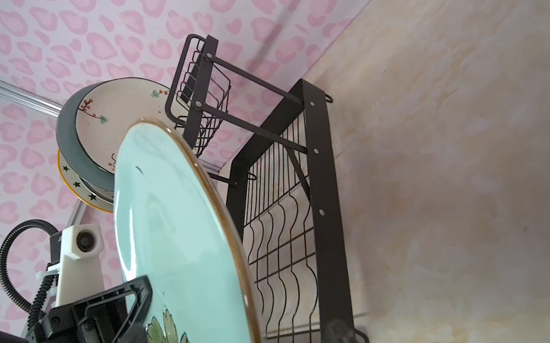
**Taking pixel <441, 216> as the reference, how far behind it is pixel <325, 85> in depth? A rough figure will do.**
11 in.

**Could you tell me how far apart pixel <435, 146> and pixel <325, 85> really are? A rough figure will do.**
11 in.

**How far away from the viewer does pixel <249, 50> sit? A rough figure will do.**
27 in.

**Distance to pixel <435, 146> exceeds distance to pixel <528, 140> by how much? A rough figure will do.**
3 in.

**Using depth, how far is pixel <528, 140> from pixel <532, 80>? A rough figure will do.**
2 in.

**I need to know which is nearer the camera, pixel <96, 138> or pixel <532, 80>.**
Pixel <532, 80>.

**Estimate how far pixel <441, 216> lies from pixel <249, 50> in the physical scene. A rough figure will do.**
21 in.

